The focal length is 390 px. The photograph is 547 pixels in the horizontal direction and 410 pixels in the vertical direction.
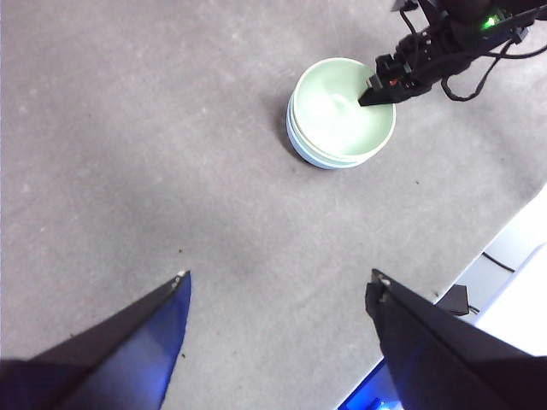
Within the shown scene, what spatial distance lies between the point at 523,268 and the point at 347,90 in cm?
36.8

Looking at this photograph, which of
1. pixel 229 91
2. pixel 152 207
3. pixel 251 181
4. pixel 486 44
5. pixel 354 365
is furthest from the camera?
pixel 229 91

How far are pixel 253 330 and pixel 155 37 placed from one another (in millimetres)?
488

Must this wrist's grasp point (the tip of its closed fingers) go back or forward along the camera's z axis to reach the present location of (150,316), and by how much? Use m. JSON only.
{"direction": "back", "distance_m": 0.035}

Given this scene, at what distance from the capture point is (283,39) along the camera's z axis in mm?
670

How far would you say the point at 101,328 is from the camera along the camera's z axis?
0.299 feet

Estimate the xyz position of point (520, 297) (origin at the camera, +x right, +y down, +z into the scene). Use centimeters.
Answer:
(33.5, 12.8, 54.3)

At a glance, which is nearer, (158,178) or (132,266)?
(132,266)

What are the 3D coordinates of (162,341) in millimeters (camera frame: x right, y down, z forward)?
(-32, 37, 106)

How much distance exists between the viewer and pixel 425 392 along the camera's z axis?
9.3 cm

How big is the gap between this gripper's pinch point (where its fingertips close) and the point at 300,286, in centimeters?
36.4

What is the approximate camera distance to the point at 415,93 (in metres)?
0.504

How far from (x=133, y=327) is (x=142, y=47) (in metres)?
0.628

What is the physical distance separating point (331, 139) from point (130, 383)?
49.9cm

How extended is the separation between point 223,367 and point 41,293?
0.741ft

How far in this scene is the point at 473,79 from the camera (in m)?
0.684

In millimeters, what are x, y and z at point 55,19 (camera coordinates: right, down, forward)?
(-358, -299, 623)

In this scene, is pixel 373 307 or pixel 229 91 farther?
pixel 229 91

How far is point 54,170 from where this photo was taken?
51.4cm

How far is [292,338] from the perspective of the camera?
460 millimetres

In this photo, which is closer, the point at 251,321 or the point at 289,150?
the point at 251,321

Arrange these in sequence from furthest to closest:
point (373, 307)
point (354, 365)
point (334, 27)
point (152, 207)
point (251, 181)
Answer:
point (334, 27) → point (251, 181) → point (152, 207) → point (354, 365) → point (373, 307)

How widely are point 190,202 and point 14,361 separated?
46.8cm

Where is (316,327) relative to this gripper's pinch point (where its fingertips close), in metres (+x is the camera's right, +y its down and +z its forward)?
(0.045, 0.121, 0.336)

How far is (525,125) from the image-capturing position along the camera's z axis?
653 mm

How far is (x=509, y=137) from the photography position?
2.094 ft

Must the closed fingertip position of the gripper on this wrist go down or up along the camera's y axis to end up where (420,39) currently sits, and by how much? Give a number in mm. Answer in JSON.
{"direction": "up", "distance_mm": 217}
